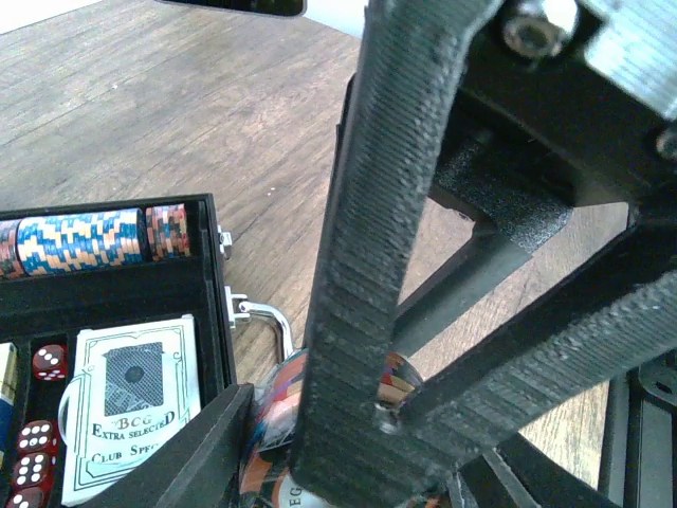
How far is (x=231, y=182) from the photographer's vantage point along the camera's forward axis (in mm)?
374

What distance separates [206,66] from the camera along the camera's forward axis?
0.485 metres

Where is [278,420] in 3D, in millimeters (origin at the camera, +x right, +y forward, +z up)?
(-11, 72, -28)

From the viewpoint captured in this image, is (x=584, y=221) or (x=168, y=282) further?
(x=584, y=221)

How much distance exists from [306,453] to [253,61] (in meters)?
0.534

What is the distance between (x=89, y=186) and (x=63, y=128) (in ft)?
0.289

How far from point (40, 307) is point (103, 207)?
0.250ft

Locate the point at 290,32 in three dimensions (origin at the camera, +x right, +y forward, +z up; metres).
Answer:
(-0.072, 0.568, 0.311)

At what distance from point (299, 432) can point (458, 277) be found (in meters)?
0.060

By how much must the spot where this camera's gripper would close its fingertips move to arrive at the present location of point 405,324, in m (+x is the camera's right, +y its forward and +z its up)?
(0.015, 0.007, 0.018)

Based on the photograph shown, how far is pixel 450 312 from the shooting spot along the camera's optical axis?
0.103m

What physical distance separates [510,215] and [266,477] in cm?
7.9

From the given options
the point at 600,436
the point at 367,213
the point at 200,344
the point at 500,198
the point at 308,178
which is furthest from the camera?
the point at 308,178

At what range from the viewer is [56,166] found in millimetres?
356

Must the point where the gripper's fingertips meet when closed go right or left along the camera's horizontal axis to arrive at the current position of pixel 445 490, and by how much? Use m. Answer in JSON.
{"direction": "right", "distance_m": 0.020}

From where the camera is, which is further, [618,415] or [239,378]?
[618,415]

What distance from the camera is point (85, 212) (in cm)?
28.5

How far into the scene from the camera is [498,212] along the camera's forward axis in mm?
102

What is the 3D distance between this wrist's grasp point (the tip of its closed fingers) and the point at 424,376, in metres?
0.204

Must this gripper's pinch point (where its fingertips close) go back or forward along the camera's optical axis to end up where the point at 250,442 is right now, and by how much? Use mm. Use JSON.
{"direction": "back", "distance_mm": 18}

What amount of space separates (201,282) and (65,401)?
0.103 m

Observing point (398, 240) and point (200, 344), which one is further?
point (200, 344)

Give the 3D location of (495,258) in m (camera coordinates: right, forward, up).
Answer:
(0.038, 0.102, 0.000)

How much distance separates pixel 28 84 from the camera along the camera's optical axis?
16.45 inches

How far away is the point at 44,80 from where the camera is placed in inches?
16.75

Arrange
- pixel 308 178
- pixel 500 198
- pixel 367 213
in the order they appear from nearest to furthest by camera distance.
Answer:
pixel 367 213 → pixel 500 198 → pixel 308 178

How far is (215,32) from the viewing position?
1.765ft
